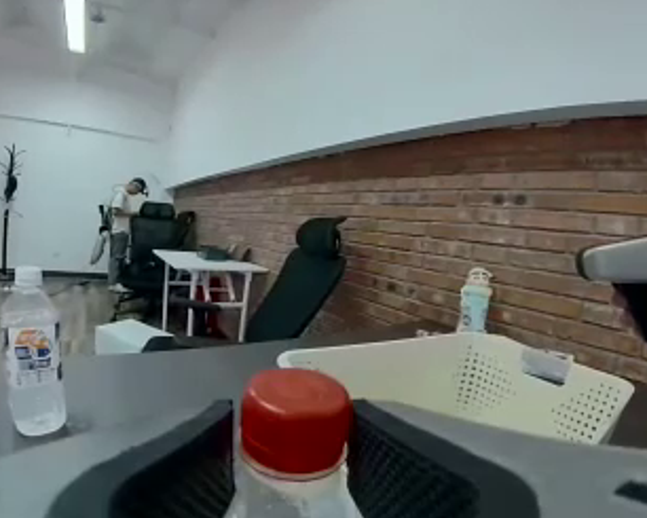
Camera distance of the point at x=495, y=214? Maybe 98.5 centimetres.
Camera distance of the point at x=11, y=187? Maybe 293.4 centimetres.
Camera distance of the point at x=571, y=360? Maybe 76.7 centimetres.
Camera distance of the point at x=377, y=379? Maybe 39.6 centimetres.
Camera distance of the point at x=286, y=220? Maybe 192.9 centimetres.
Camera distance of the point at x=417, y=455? Maybe 6.6 centimetres.
